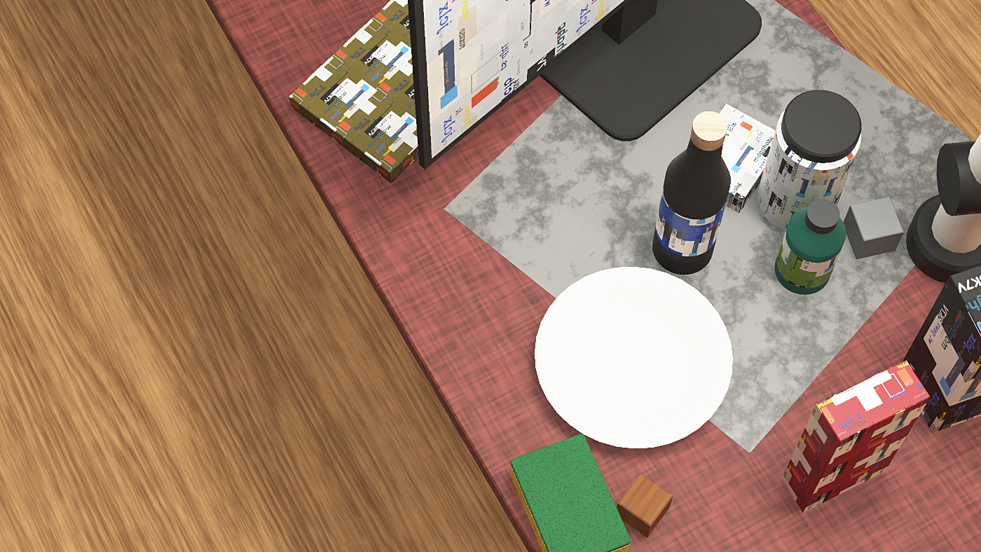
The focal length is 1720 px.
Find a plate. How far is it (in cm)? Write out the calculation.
Position in the image: (633, 357)
Edge pixels: (535, 357), (732, 357)
Size in pixels = 732 - 535 = 197 px
Actual size: about 18.6 cm
Distance from the camera = focal length * actual size / size in pixels = 1720 * 18.6 / 197 = 162.4 cm
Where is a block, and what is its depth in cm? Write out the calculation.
Position in the image: (873, 228)
Edge pixels: (867, 201), (879, 254)
Size in pixels = sqrt((879 - 867)^2 + (254 - 201)^2) = 54 px
Actual size: about 5.3 cm
Distance from the camera = focal length * actual size / size in pixels = 1720 * 5.3 / 54 = 168.8 cm
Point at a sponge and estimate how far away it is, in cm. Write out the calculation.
Position in the image: (568, 499)
Edge pixels: (530, 522), (608, 489)
Size in pixels = sqrt((608 - 530)^2 + (522 - 489)^2) = 85 px
Actual size: about 7.7 cm
Distance from the camera = focal length * actual size / size in pixels = 1720 * 7.7 / 85 = 155.8 cm
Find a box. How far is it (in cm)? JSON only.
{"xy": [854, 435], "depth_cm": 141.2}
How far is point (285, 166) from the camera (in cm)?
251.5
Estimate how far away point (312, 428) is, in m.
2.335
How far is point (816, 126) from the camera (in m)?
1.578
